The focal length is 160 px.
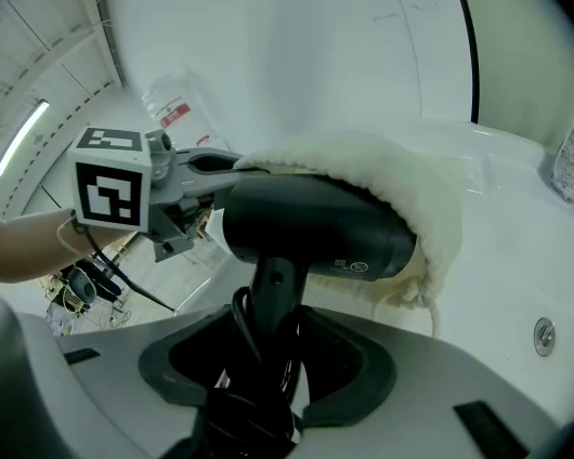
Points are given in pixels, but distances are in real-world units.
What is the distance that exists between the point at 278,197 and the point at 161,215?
0.368ft

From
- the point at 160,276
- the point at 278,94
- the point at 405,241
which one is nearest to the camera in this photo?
the point at 405,241

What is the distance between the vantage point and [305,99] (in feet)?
1.220

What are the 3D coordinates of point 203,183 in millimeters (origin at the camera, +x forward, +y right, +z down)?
(137, -78, -43)

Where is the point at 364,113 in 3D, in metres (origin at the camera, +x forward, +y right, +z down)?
(0.308, 0.180, -0.256)

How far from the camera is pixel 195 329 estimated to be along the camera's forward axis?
58mm

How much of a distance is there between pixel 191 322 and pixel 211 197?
0.378 feet

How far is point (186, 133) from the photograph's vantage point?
0.760 m

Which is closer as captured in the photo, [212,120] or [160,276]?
[212,120]

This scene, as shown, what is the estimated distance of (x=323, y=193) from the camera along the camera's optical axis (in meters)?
0.098

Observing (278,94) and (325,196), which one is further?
(278,94)

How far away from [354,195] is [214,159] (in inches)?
6.39

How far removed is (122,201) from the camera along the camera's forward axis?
83mm

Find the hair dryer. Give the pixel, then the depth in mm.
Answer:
[317, 223], 94 mm

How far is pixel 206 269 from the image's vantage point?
1.438 meters

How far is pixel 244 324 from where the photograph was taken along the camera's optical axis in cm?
8.1

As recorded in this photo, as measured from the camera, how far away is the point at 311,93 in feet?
1.147

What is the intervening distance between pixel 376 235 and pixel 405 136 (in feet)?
1.095
